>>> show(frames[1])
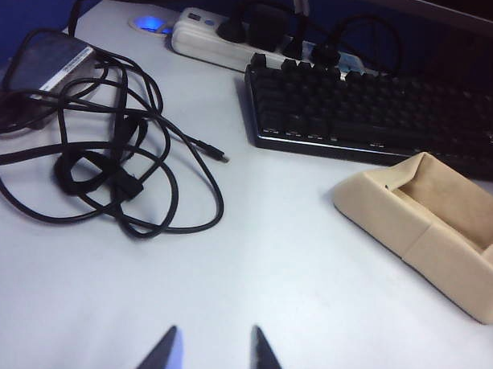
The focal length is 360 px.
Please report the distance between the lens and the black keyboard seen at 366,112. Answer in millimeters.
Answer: 405 millimetres
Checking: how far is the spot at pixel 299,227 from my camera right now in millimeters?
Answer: 296 millimetres
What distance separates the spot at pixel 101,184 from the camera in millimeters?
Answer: 270 millimetres
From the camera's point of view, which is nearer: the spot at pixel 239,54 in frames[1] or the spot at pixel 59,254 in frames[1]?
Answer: The spot at pixel 59,254 in frames[1]
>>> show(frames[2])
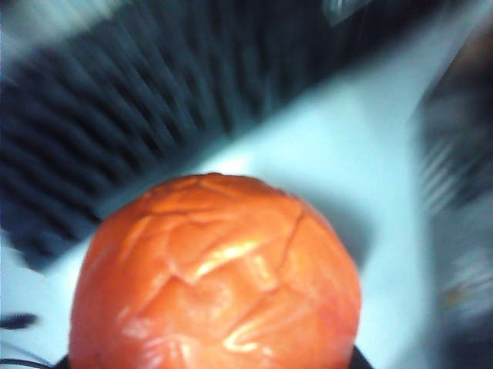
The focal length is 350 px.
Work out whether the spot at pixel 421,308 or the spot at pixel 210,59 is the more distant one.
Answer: The spot at pixel 421,308
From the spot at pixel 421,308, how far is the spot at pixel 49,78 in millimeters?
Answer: 329 millimetres
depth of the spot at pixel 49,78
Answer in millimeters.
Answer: 241 millimetres
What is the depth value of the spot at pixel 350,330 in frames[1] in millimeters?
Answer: 239 millimetres
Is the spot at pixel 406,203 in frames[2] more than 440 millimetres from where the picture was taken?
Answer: No
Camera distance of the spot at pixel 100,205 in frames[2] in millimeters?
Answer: 260 millimetres
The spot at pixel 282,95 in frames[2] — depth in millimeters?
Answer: 246 millimetres
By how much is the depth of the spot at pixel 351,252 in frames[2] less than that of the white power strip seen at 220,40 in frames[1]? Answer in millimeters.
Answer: 182 millimetres
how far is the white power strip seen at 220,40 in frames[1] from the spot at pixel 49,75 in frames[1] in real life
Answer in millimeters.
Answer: 225 millimetres
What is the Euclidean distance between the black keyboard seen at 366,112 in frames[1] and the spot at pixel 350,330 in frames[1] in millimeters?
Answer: 251 millimetres
